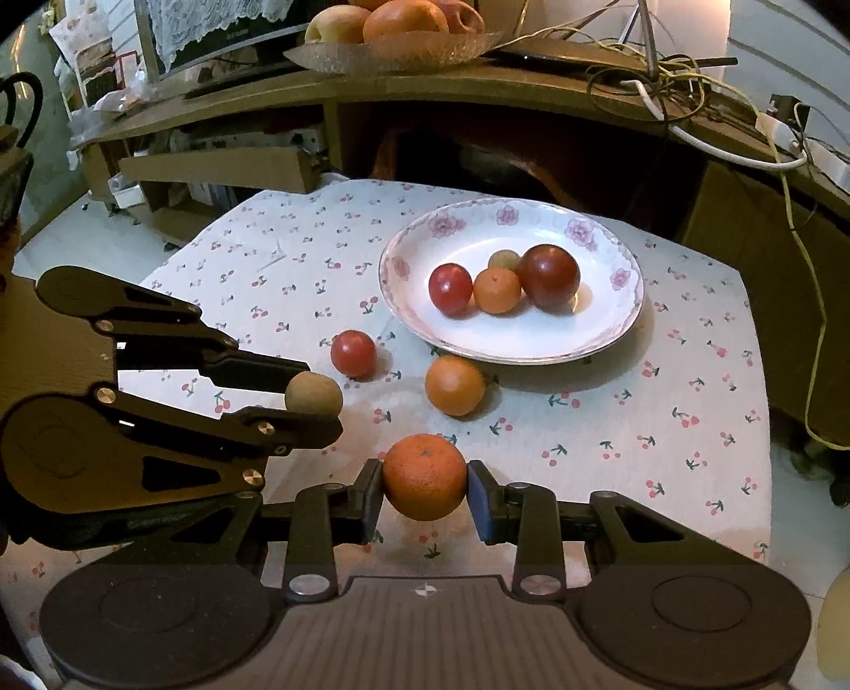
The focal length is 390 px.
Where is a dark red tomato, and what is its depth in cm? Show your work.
Position in the image: (450, 283)
Opposite edges: (439, 309), (461, 266)
Apparent size = sqrt((461 - 439)^2 + (309 - 266)^2) = 48 px
True size: about 3.2 cm
Depth = focal length * true size / apparent size = 390 * 3.2 / 48 = 26.0 cm
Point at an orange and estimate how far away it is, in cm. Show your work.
Position in the image: (423, 475)
Opposite edges: (424, 433), (424, 520)
Apparent size = 520 - 433 = 87 px
True size: about 3.1 cm
Depth = focal length * true size / apparent size = 390 * 3.1 / 87 = 13.9 cm
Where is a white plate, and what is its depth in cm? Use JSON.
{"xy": [461, 233], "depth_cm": 30.9}
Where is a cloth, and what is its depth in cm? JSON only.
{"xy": [662, 417], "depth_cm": 20.5}
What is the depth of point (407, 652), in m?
0.042
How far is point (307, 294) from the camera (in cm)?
30.1
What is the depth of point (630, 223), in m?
0.400
